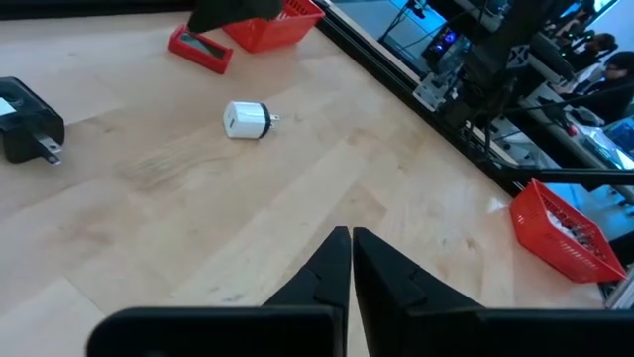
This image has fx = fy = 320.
<question>Suppose the picture is reflected across a vertical line. Would the black adapter then sit to the right or left of the white plug-like cylinder seen at (248, 118)?</question>
<answer>Right</answer>
<question>If the black adapter and the white plug-like cylinder seen at (248, 118) traded places in a tray, with the white plug-like cylinder seen at (248, 118) moving to where the black adapter is, which way in the image would the white plug-like cylinder seen at (248, 118) move, right or left?</question>
<answer>Left</answer>
